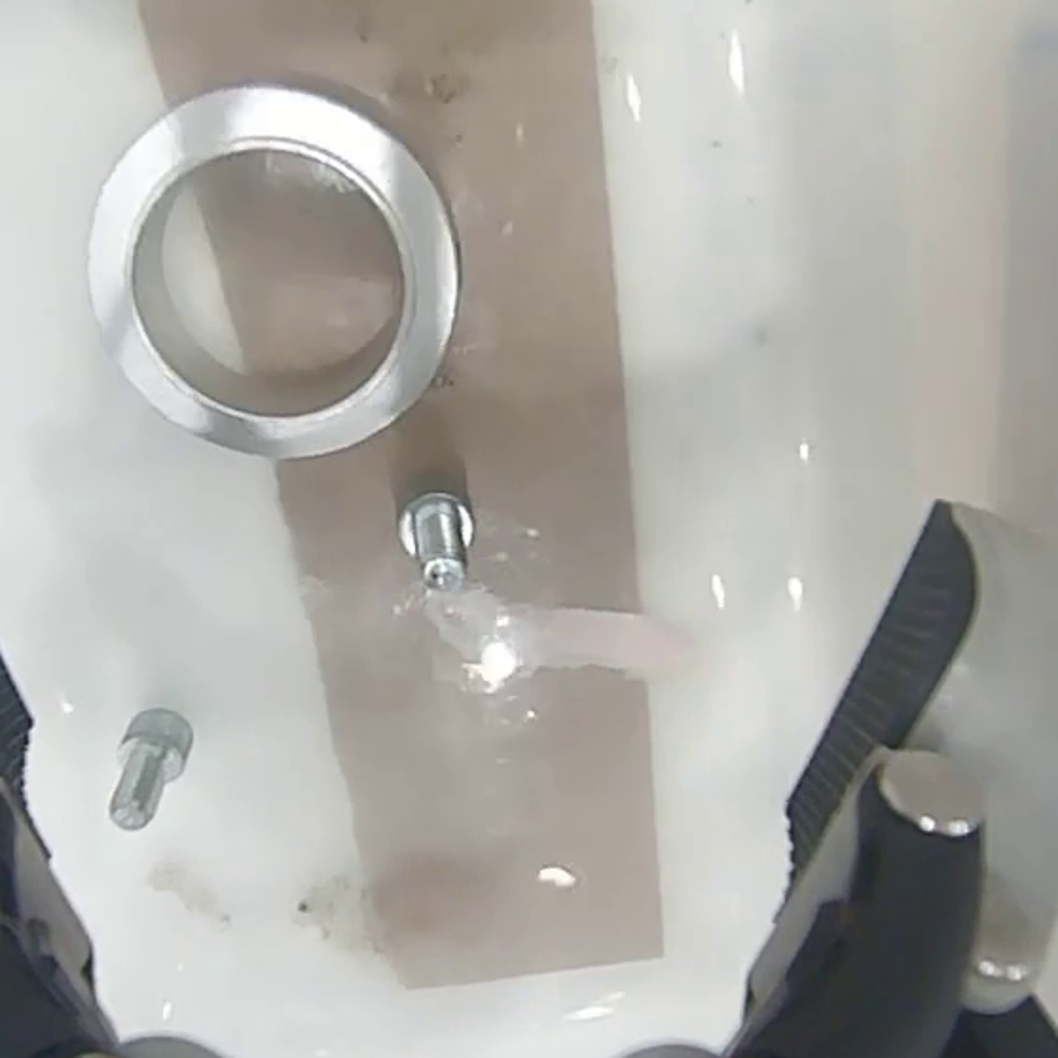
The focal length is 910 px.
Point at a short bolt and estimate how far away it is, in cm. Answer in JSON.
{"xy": [148, 761], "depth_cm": 16.7}
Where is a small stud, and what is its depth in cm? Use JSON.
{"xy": [438, 531], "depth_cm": 15.0}
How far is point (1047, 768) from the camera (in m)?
0.08
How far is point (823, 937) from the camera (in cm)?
7.3
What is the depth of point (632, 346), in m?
0.15
